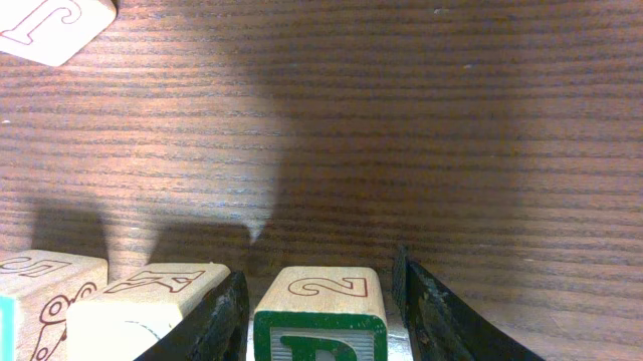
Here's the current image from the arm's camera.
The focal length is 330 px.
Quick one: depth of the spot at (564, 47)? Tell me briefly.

Close to 8.9 centimeters.

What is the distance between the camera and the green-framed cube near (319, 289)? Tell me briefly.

Looks like 8.2 centimeters.

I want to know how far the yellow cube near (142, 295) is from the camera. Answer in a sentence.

I'd say 8.0 centimeters.

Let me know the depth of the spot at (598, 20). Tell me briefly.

Around 8.8 centimeters.

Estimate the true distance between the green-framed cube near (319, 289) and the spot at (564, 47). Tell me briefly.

Estimated: 9.3 centimeters.

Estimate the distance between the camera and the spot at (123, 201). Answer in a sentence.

Its depth is about 10.7 centimeters.

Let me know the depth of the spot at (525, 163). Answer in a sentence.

The camera is 9.2 centimeters from the spot at (525, 163).

